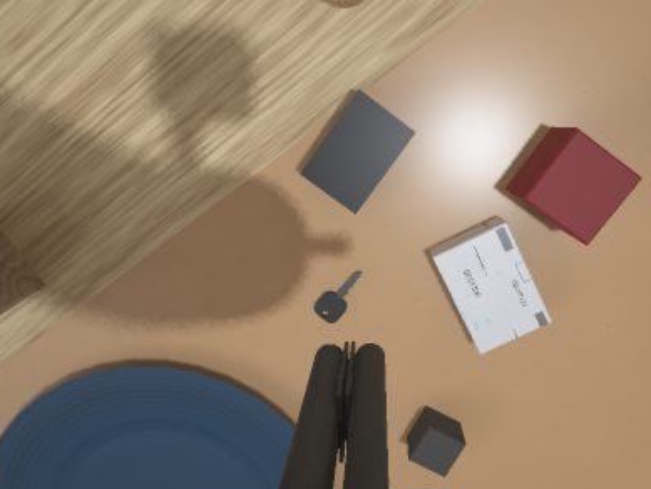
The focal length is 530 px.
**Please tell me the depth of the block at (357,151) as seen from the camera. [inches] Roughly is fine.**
12in

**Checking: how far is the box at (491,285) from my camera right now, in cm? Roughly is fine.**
33cm

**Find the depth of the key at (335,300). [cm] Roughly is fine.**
36cm

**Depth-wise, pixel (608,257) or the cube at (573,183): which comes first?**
The cube at (573,183)

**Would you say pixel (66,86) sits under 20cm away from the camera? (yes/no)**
No

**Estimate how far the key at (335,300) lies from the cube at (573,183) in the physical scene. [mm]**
167mm

